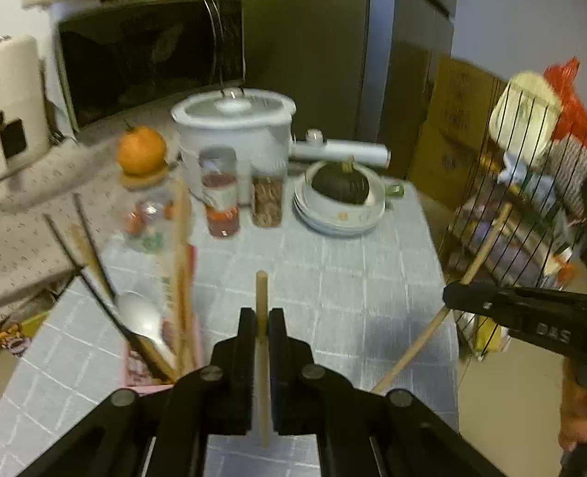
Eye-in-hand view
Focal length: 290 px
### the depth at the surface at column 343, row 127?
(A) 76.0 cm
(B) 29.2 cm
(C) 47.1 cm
(A)

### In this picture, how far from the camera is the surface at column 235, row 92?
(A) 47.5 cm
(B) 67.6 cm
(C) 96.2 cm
(A)

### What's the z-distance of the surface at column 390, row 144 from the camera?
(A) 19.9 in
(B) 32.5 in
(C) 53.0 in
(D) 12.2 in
(B)

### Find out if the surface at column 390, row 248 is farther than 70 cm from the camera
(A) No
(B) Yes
(A)

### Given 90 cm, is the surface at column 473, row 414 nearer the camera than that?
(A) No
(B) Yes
(B)

